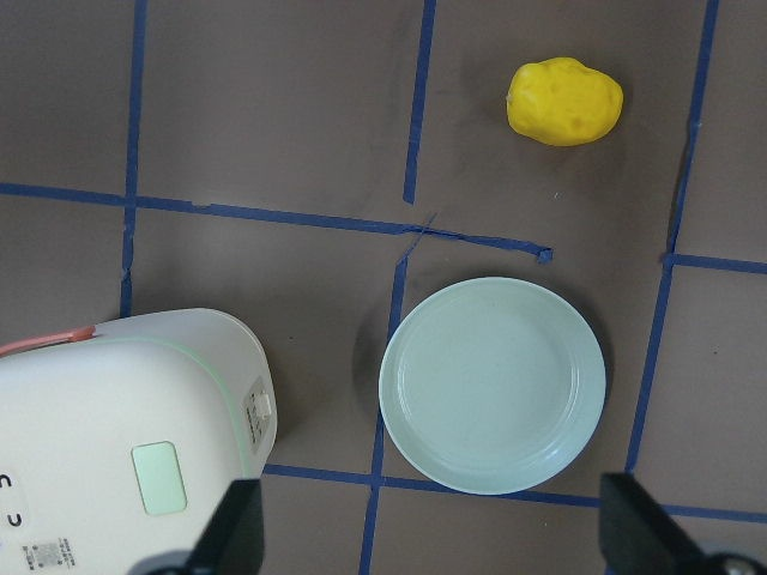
How far forward, along the gripper's axis, is the button located at (156,461) from the tips of the jaws?

6.6 inches

Relative to my fingertips, how far to the side is the button located at (156,461)?

left 5.9 inches

